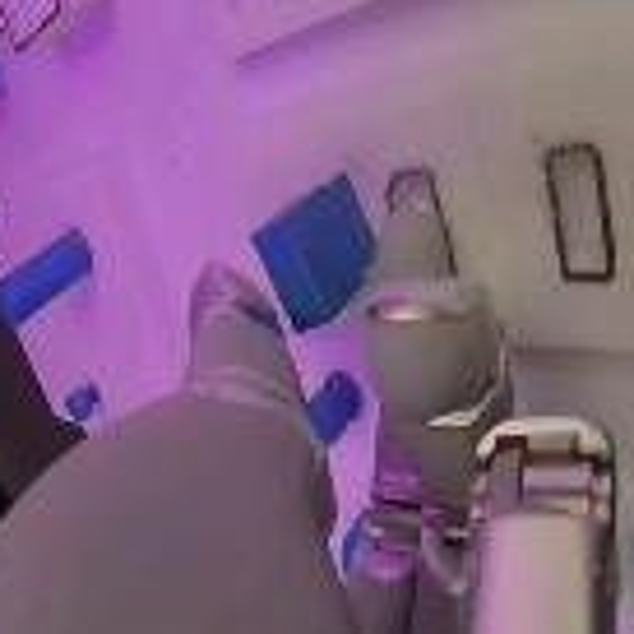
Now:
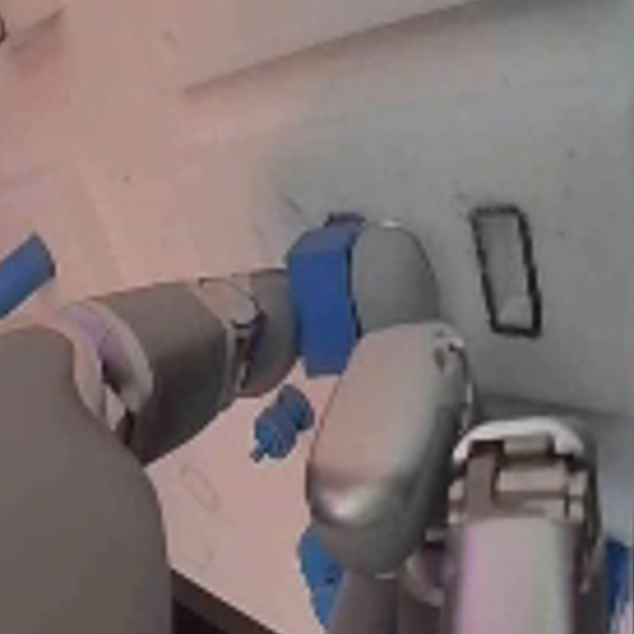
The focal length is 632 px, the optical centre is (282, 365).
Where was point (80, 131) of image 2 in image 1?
[127, 117]
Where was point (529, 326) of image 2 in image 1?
[602, 270]
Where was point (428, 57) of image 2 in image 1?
[499, 5]
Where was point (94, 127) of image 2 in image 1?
[142, 110]
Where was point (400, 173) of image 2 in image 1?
[470, 121]
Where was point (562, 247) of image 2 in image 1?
out of view
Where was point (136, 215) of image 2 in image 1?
[182, 200]
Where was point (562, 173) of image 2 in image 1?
out of view
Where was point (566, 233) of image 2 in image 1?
out of view
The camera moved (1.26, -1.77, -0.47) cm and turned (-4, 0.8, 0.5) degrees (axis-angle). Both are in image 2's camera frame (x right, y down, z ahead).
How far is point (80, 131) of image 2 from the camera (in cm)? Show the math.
In image 1: (127, 117)
Lens distortion: too large to triangulate
Depth ≈ 20.6 cm
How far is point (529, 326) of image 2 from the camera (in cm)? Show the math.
In image 1: (602, 270)
Lens distortion: too large to triangulate
Depth ≈ 12.2 cm
